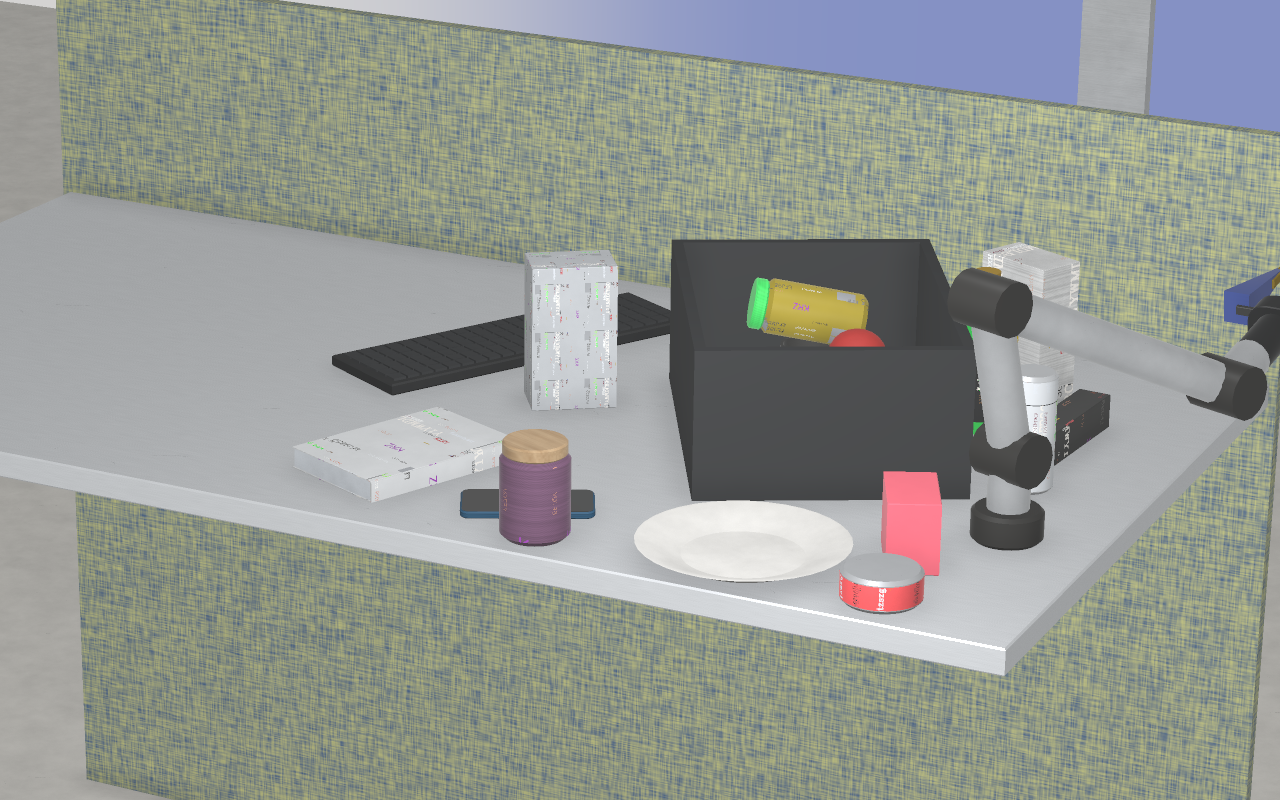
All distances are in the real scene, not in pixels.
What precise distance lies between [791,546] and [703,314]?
21.20 inches

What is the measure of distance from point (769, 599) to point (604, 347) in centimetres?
59.3

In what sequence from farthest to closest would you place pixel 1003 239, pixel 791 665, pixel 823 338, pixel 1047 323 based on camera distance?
pixel 791 665
pixel 1003 239
pixel 823 338
pixel 1047 323

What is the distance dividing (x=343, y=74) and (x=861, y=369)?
1.129 metres

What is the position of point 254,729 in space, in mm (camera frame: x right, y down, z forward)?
(-538, 460, 5171)

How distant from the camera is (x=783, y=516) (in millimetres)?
3886

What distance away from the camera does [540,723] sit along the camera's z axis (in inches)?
195.05

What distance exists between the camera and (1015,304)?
3.735 m

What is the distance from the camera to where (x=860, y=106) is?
447.7cm

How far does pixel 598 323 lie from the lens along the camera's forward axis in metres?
4.204

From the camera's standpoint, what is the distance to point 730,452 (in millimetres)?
3948

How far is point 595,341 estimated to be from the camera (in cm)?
421.1

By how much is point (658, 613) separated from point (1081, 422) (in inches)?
34.42

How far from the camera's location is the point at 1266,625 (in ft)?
19.454

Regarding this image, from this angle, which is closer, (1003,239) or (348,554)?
(1003,239)

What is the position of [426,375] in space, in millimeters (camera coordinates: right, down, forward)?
(-248, -28, 4296)

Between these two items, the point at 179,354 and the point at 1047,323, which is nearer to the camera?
the point at 1047,323
